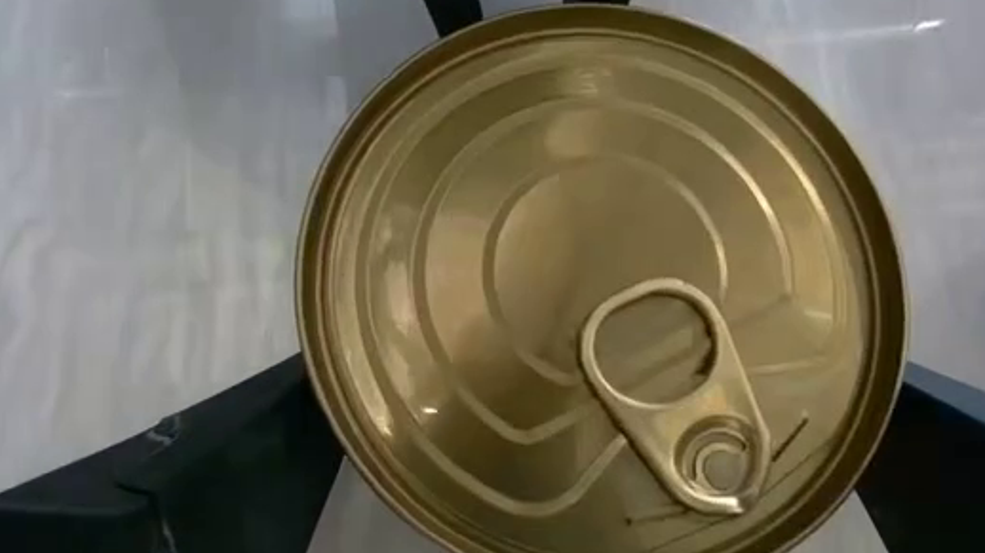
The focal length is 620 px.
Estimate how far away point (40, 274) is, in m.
0.108
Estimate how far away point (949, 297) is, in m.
0.123
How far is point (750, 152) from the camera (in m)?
0.083
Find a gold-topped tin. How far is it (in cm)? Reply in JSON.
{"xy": [605, 308], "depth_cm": 7.7}
